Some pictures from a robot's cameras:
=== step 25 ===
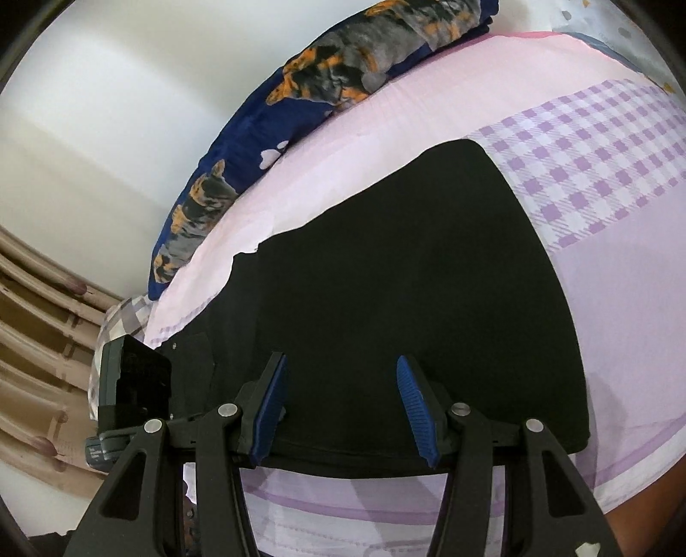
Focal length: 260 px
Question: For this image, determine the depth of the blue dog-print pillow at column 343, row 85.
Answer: around 325 millimetres

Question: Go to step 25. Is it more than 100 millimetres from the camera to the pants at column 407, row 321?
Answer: yes

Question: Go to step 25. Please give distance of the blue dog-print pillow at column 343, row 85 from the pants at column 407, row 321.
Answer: around 390 millimetres

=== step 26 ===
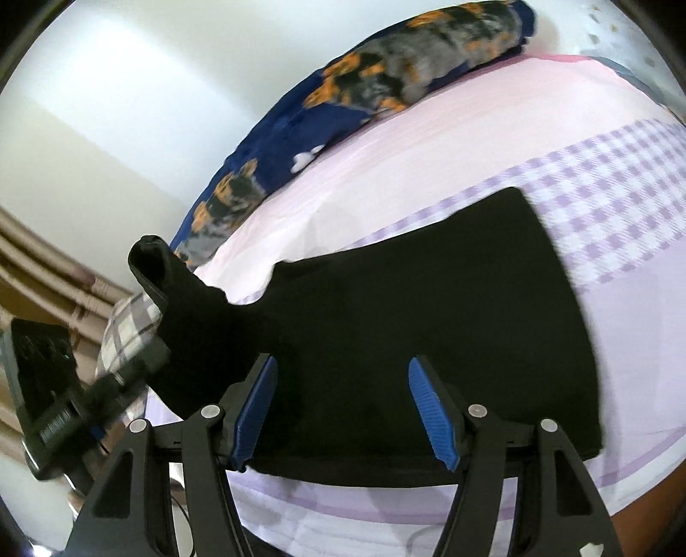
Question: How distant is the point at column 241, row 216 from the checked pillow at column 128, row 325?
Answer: around 618 millimetres

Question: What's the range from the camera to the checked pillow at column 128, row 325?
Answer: around 683 millimetres

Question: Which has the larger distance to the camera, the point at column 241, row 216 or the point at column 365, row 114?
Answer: the point at column 241, row 216

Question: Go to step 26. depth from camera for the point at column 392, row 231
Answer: around 255 millimetres

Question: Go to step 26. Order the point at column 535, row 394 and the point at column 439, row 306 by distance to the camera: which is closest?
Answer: the point at column 535, row 394

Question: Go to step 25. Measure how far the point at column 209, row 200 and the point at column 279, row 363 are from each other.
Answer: around 489 millimetres

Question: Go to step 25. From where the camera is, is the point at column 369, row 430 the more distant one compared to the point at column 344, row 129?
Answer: no

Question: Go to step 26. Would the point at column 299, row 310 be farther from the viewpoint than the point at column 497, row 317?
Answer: yes

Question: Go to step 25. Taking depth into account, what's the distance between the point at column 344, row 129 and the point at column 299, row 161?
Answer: around 92 millimetres

